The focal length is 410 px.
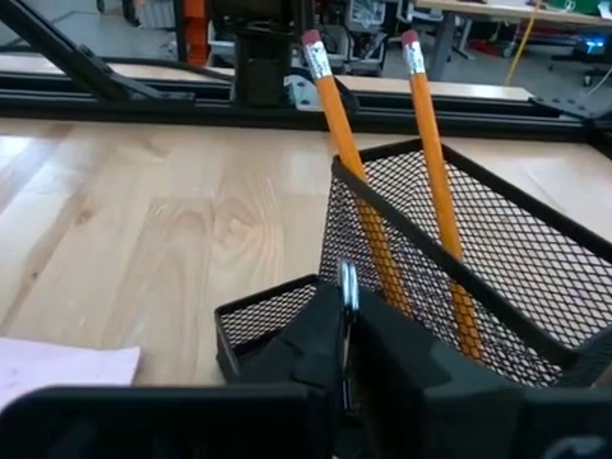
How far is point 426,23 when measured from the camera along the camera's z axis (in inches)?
134.10

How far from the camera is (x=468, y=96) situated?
1.726ft

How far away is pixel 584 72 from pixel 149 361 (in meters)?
4.446

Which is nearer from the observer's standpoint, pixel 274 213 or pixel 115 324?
pixel 115 324

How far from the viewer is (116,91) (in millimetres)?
378

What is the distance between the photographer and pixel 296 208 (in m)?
0.307

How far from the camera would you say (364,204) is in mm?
150

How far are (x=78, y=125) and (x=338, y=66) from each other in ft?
5.511

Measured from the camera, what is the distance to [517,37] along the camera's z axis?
3.714 meters

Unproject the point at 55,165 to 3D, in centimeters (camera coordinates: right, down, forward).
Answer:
(-19.9, -5.1, 32.4)

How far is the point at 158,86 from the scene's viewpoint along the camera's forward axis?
42.4 cm

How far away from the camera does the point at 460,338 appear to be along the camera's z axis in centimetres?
12.5

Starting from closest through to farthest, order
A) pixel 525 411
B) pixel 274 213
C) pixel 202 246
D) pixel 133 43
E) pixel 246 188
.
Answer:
pixel 525 411 → pixel 202 246 → pixel 274 213 → pixel 246 188 → pixel 133 43

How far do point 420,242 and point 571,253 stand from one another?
0.054 metres

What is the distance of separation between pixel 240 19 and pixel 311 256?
0.778 ft

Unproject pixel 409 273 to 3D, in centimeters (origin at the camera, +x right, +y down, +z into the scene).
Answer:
(3.5, 1.5, 13.8)

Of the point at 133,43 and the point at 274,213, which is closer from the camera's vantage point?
the point at 274,213

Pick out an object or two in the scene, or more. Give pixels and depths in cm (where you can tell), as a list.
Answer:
- black mesh organizer (492, 276)
- small binder clip (347, 296): 9.8 cm
